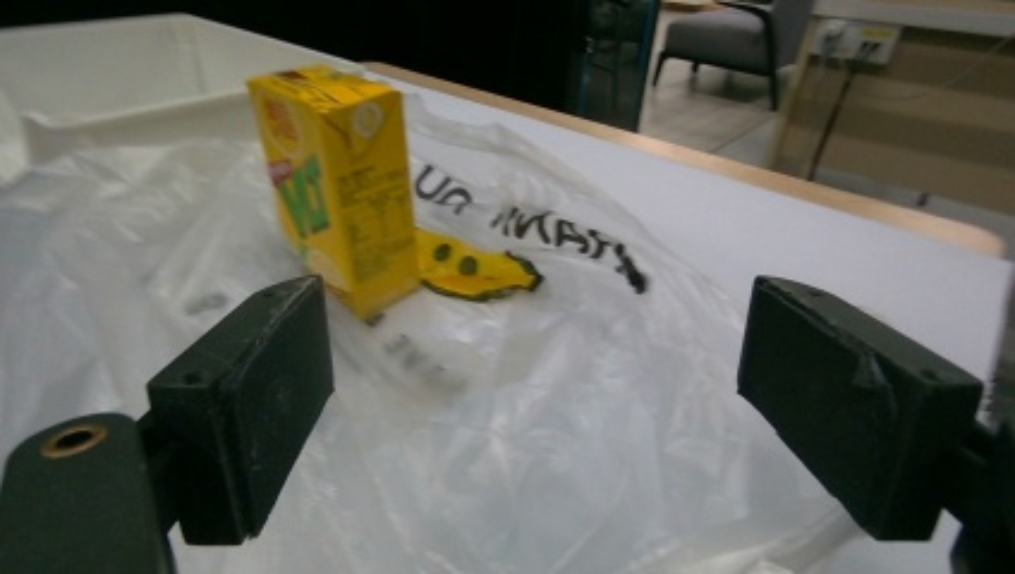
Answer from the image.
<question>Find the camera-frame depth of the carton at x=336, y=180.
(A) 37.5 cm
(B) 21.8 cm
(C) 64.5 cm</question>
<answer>(B)</answer>
